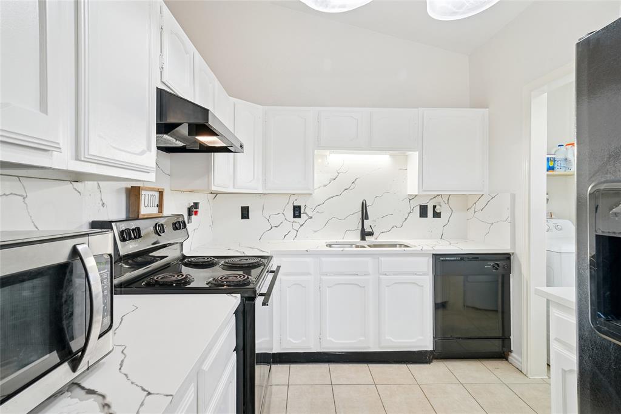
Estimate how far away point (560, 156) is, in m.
2.869
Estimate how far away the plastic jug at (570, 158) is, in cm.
295.0
